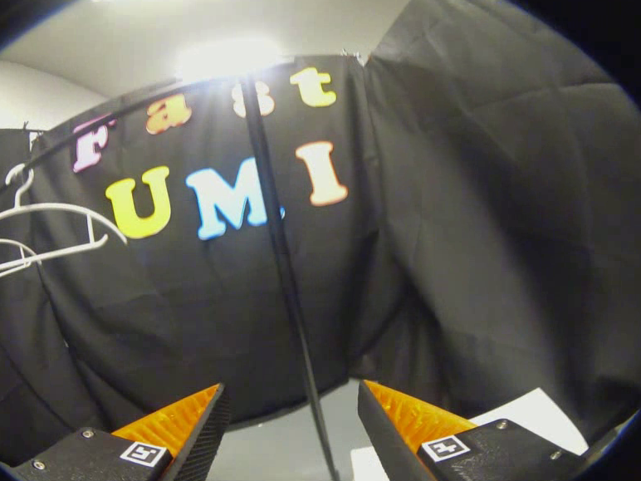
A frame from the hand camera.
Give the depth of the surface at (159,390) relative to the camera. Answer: 36.1 in
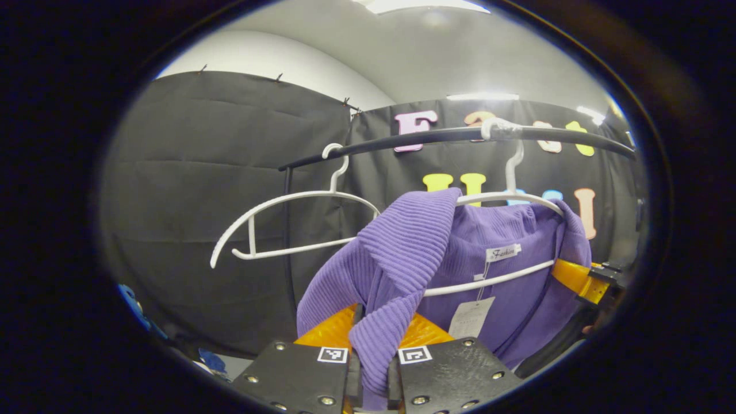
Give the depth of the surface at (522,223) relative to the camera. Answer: 7.0 in
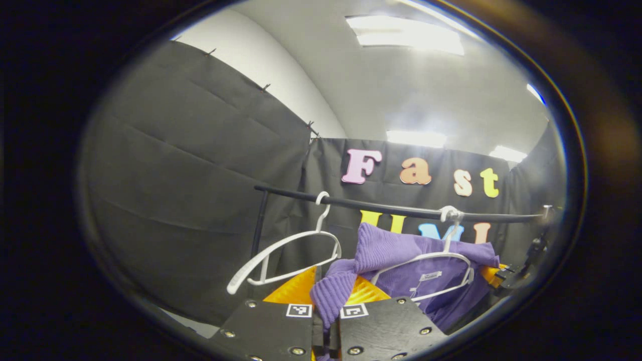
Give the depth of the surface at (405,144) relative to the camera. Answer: 47.0 in
